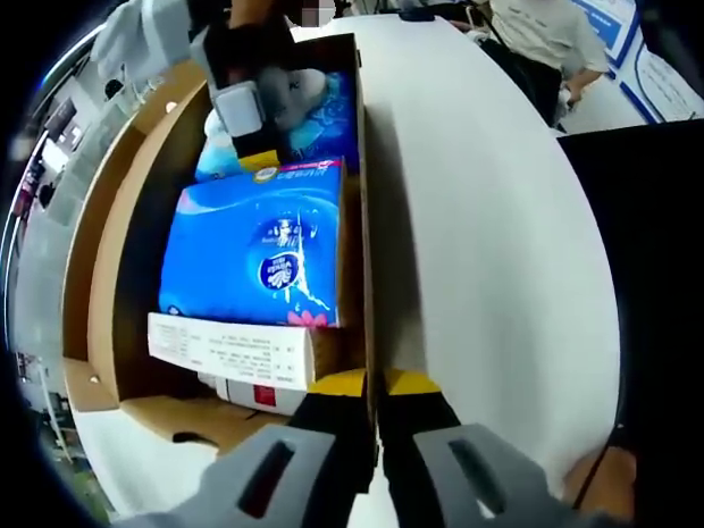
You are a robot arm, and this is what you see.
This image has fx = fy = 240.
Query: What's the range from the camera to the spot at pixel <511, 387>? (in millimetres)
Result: 127 millimetres
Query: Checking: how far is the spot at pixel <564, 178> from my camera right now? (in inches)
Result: 6.5 inches
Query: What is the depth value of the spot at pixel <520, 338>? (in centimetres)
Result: 13.6 centimetres
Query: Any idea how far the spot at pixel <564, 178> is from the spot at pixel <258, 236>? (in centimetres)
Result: 28.8 centimetres
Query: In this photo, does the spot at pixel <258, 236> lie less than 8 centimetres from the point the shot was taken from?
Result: no
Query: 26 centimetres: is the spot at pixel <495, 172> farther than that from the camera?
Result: no
